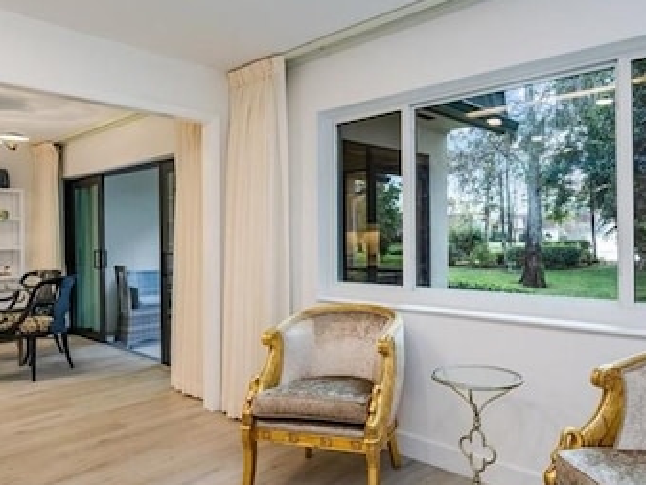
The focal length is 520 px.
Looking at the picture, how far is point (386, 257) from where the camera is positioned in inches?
135

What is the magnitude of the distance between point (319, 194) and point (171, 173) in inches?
85.2

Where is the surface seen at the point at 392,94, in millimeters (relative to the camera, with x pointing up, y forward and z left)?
(914, 3166, -444)

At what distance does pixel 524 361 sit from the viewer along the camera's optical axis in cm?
249

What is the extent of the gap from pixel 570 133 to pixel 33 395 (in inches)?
182

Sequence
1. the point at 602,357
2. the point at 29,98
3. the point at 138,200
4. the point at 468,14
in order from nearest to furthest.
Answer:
1. the point at 602,357
2. the point at 468,14
3. the point at 29,98
4. the point at 138,200

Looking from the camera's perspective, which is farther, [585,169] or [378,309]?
[378,309]

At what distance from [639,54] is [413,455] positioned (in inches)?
97.1

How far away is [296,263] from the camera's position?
3.79 m

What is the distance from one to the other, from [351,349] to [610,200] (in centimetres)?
163

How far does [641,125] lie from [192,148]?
344 cm

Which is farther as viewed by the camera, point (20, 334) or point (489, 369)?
point (20, 334)

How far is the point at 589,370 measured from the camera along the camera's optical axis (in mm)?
2242

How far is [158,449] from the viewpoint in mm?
3395

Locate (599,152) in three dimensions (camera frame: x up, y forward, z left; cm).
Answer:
(44, 237, -136)

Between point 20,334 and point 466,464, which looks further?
point 20,334

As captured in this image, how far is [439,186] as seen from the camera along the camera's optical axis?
10.3ft

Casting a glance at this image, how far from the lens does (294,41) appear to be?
11.3 feet

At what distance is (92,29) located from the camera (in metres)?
3.46

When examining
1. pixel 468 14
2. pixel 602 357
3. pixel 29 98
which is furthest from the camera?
pixel 29 98

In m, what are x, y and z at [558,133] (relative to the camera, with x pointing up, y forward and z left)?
(0.57, 2.54, -1.23)

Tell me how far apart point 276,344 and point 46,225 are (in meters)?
5.48

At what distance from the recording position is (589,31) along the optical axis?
2.25 metres
